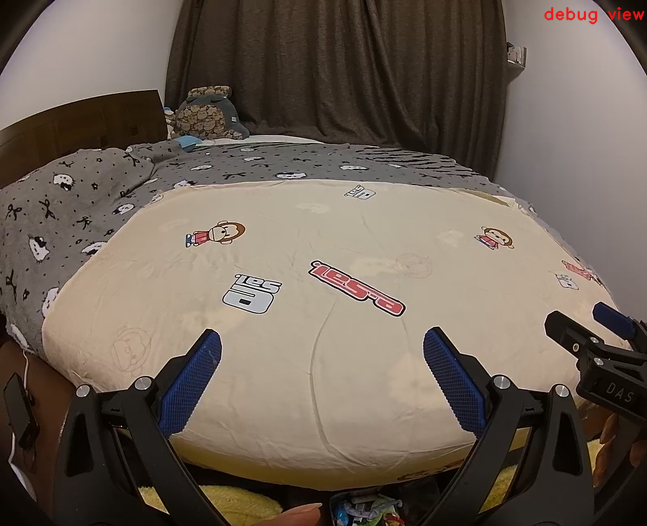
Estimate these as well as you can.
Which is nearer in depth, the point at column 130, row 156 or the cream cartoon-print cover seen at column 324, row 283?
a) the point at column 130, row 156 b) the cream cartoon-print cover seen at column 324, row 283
b
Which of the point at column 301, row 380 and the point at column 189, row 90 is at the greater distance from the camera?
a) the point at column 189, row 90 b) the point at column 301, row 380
a
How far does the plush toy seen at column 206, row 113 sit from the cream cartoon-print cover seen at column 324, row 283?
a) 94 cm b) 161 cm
b
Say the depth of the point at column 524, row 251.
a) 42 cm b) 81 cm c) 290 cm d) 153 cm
a
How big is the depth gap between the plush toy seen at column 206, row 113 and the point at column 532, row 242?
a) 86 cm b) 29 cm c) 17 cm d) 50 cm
a
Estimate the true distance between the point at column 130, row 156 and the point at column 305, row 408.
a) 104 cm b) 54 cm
a
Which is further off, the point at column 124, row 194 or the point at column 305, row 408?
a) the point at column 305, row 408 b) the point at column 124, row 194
b
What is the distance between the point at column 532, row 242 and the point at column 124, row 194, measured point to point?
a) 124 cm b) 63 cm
a
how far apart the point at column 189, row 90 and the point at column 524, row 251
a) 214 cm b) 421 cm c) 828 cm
a
